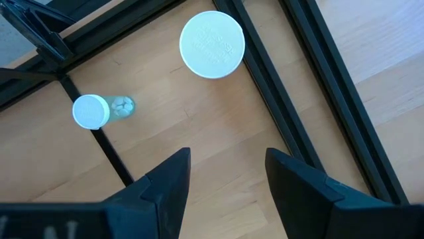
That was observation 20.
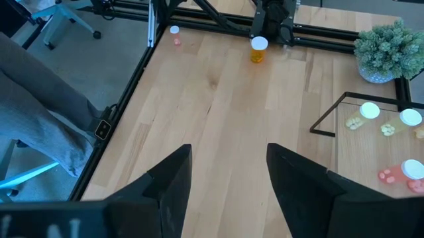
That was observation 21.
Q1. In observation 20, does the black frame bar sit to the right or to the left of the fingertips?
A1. right

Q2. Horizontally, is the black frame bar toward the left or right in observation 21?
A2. right

